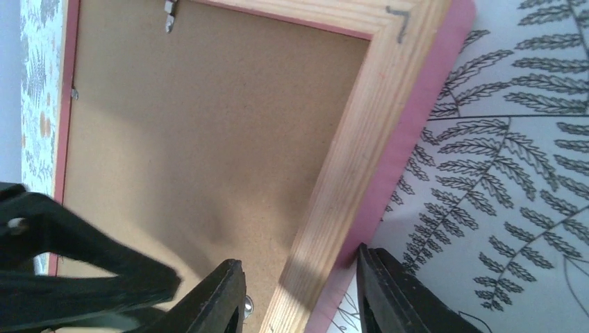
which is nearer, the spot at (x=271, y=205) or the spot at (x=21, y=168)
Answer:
the spot at (x=271, y=205)
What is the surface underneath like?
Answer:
It's a white surface with a dark fern-like leaf pattern.
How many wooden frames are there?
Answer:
There is one wooden frame.
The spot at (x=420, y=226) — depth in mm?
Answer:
88 millimeters
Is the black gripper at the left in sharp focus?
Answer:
No, it's blurry.
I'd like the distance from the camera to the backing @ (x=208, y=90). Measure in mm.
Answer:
143 millimeters
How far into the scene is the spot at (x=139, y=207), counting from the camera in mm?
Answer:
200 millimeters
